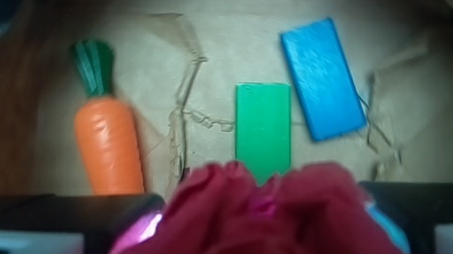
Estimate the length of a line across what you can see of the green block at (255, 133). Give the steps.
Actual size ≈ 2.9 cm
Endpoints: (235, 133), (290, 133)
Size in pixels = 290 - 235 = 55 px
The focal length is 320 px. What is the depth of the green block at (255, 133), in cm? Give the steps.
Depth = focal length * actual size / size in pixels = 320 * 2.9 / 55 = 16.9 cm
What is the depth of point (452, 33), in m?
0.18
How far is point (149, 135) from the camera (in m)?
0.18
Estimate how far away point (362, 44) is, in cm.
18.2
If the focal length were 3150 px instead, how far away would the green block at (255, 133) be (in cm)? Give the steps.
Depth = focal length * actual size / size in pixels = 3150 * 2.9 / 55 = 166.1 cm
